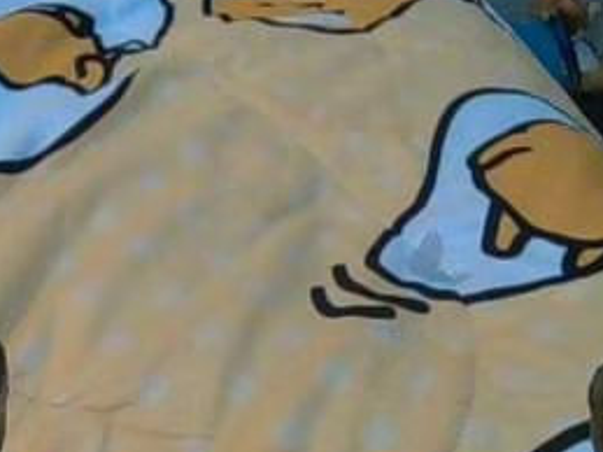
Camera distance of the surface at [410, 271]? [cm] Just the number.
35.6
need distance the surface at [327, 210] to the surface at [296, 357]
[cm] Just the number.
8.7
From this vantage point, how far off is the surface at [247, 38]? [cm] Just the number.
49.9
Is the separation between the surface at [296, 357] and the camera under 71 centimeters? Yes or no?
yes
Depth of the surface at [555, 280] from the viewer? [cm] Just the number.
35.7
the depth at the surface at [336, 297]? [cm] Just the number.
33.7
